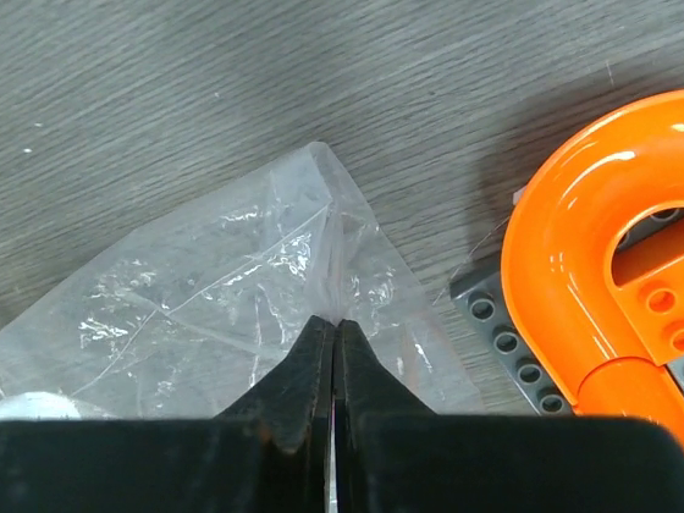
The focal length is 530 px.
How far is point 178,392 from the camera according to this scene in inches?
8.75

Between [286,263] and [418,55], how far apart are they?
0.084 meters

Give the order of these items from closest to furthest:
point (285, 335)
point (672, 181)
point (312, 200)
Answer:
point (672, 181)
point (312, 200)
point (285, 335)

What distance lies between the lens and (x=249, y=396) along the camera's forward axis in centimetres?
9.0

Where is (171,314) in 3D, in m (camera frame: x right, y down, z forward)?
(-0.069, 0.024, 0.213)

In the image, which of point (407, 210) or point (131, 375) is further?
point (131, 375)

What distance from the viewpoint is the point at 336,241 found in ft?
0.610

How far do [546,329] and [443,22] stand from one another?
0.100 m

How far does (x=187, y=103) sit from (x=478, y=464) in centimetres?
17.5

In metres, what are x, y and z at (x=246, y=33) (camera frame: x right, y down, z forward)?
(-0.031, -0.071, 0.171)

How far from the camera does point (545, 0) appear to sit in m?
0.155

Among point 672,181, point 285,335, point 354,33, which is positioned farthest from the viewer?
point 285,335

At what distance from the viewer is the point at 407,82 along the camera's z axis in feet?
0.556

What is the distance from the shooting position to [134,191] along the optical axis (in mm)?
198

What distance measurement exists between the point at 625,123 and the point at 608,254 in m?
0.036

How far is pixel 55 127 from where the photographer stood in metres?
0.193

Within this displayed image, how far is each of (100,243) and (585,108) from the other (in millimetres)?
182

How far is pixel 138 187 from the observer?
0.647ft

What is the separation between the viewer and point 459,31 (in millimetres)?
161

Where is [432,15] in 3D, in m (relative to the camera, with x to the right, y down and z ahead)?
(0.028, -0.073, 0.161)

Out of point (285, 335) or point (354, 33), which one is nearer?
point (354, 33)

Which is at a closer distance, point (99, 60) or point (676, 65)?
point (676, 65)

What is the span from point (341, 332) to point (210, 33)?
0.358 feet
